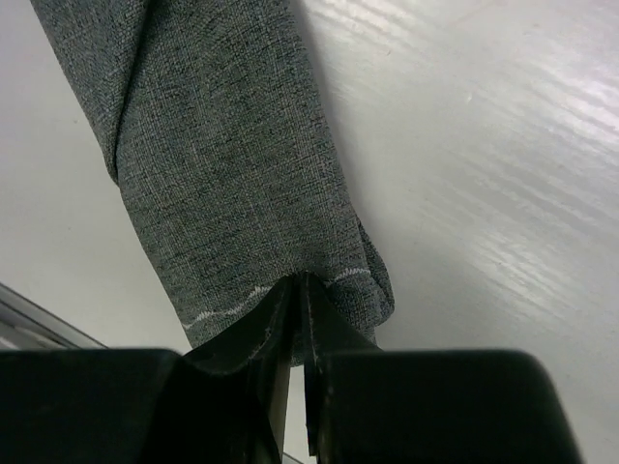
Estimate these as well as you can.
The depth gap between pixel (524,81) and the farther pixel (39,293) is 0.085 metres.
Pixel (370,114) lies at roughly 0.132 metres from the camera.
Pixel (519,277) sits 0.140 metres from the camera.
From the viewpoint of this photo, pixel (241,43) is 0.129 metres away.
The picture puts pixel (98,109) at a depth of 0.145 metres.
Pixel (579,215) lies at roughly 0.128 metres from the camera.
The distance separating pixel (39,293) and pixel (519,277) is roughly 0.233 metres.
